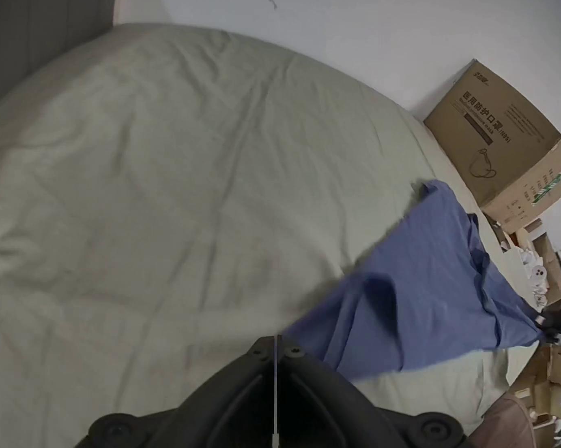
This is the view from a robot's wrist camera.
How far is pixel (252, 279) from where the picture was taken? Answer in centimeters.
20.3 cm
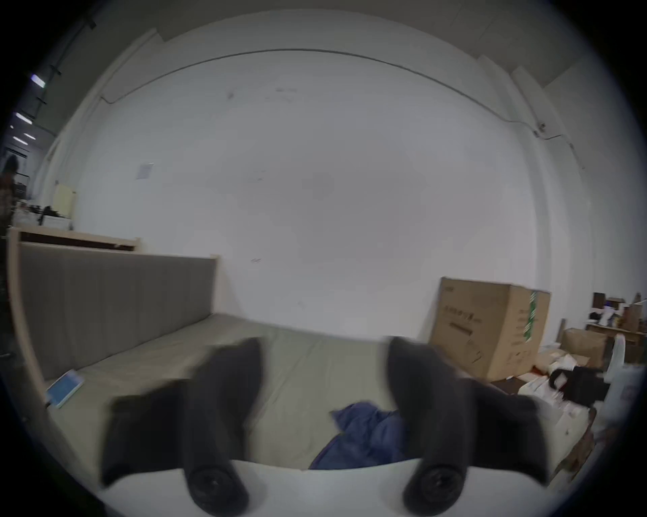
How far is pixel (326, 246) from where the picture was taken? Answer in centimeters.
120.0 cm
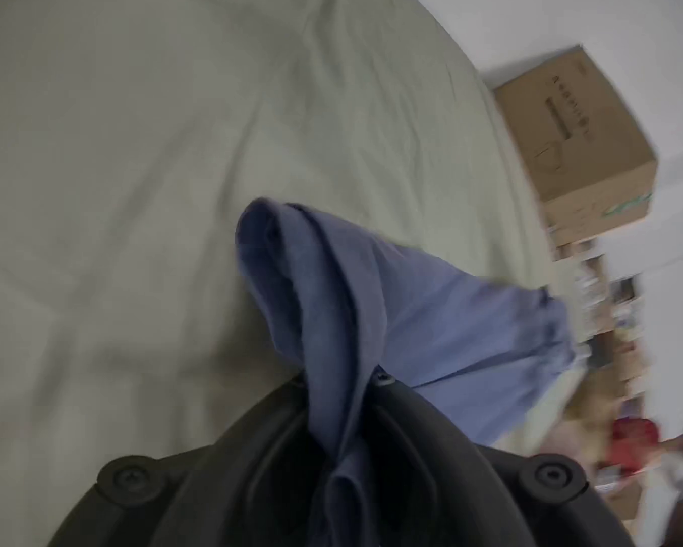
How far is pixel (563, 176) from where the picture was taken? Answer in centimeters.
76.4 cm
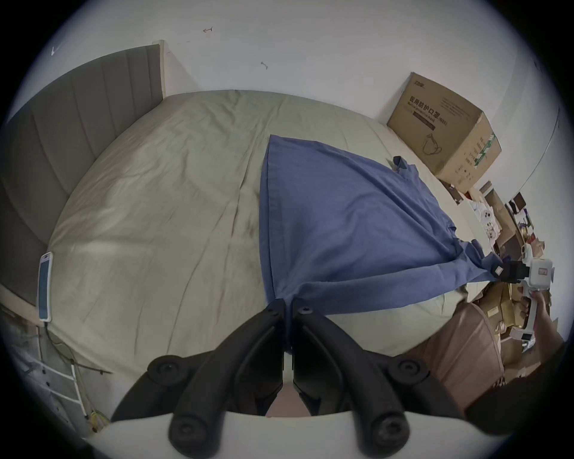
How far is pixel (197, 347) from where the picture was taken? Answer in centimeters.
15.7 cm
